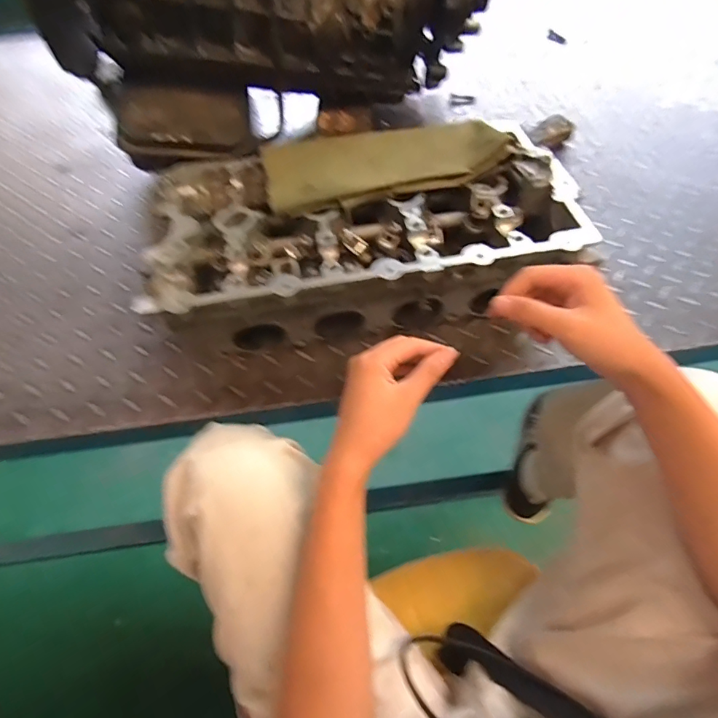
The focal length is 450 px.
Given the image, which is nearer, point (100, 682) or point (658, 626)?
point (658, 626)

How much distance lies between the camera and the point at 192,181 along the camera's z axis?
544mm

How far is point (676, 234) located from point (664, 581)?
1.564 ft

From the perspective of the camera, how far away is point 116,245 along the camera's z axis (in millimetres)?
668

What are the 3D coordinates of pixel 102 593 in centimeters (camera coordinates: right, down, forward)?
(-57.4, 52.5, 100.1)

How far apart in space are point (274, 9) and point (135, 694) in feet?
4.231

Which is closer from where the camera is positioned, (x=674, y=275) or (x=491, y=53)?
(x=674, y=275)

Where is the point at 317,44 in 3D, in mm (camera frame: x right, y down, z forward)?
(-62, -473, 674)

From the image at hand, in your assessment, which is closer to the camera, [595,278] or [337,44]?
[595,278]

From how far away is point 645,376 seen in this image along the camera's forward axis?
33.8 cm

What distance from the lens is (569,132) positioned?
0.729 metres

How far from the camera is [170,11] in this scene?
24.50 inches

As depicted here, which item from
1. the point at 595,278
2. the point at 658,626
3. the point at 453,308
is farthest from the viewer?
the point at 453,308

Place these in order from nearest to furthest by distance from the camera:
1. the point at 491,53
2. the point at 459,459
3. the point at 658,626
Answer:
the point at 658,626, the point at 491,53, the point at 459,459

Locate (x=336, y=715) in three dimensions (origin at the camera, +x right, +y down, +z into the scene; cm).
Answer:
(-1.5, 24.9, 31.2)

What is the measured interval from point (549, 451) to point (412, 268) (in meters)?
0.465

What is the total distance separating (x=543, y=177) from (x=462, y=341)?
198mm

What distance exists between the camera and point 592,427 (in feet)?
1.640

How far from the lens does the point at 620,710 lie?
0.381 meters

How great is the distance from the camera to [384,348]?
0.374 m

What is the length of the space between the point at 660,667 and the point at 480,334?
0.346 meters

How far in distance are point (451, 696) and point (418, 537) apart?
557 millimetres

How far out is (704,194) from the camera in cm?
66.6
